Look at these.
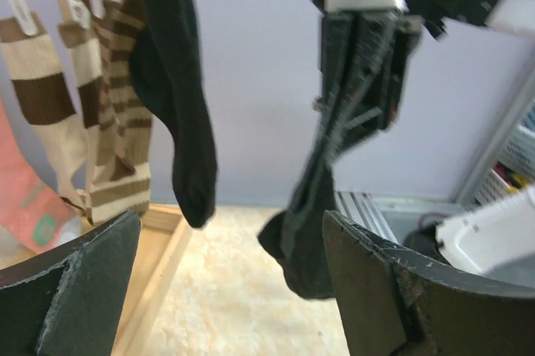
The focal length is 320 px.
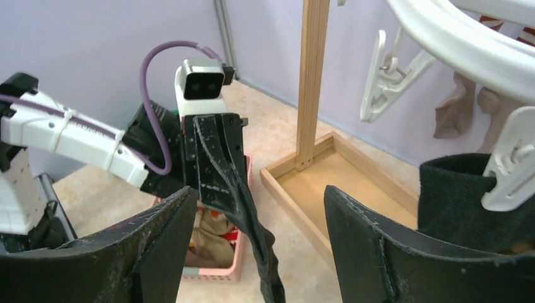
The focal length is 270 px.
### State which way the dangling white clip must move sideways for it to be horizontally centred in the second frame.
Left

